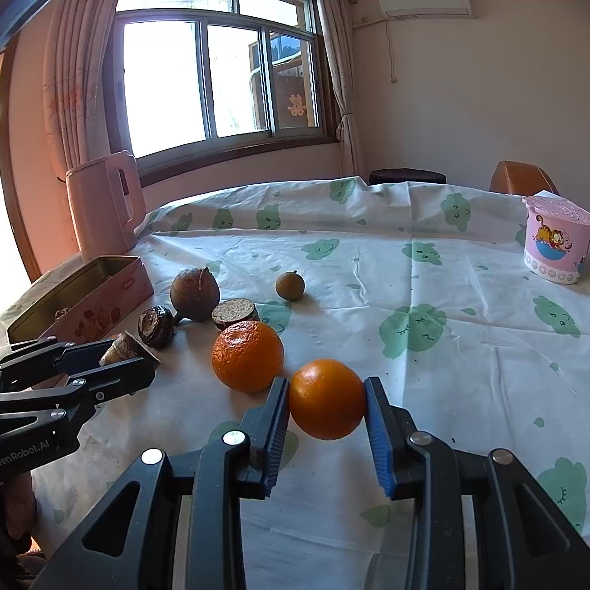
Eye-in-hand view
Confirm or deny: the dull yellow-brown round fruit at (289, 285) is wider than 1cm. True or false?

True

